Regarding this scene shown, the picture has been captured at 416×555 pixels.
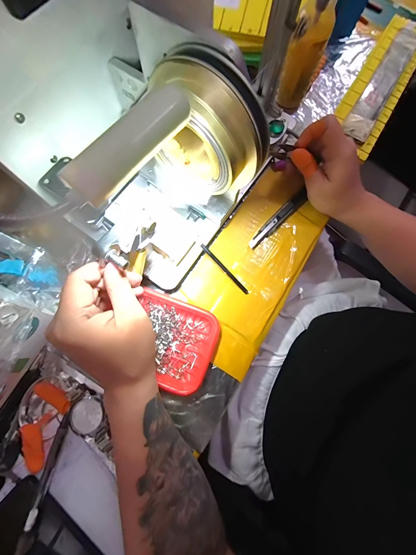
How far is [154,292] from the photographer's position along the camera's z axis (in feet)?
1.036

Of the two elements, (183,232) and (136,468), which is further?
(183,232)

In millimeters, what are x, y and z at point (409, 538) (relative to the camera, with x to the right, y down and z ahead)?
(242, 312, 286)

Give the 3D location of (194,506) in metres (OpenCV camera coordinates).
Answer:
(-0.013, 0.224, 0.234)

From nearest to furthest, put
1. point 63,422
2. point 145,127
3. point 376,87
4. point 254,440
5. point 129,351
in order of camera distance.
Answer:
point 145,127 → point 129,351 → point 63,422 → point 254,440 → point 376,87

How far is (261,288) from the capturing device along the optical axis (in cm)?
33.5

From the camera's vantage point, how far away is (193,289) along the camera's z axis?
0.332 meters

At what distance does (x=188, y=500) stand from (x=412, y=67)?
72.9cm

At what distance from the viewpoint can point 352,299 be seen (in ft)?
1.425

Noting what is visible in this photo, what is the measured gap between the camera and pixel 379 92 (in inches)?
15.76

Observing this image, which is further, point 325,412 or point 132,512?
point 325,412

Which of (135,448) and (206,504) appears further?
(206,504)

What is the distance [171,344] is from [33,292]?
0.209m

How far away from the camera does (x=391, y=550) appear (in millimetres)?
280

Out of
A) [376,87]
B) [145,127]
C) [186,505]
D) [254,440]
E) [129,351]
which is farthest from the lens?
[376,87]

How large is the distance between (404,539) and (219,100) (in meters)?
0.510

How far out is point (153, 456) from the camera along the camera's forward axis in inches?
8.60

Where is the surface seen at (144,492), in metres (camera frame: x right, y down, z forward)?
(-0.058, 0.194, 0.217)

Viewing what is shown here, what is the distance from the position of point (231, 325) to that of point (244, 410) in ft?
0.448

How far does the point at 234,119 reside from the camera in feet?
0.606

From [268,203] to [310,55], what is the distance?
21.1cm

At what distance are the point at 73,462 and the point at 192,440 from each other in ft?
0.474

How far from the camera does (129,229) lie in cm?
21.3
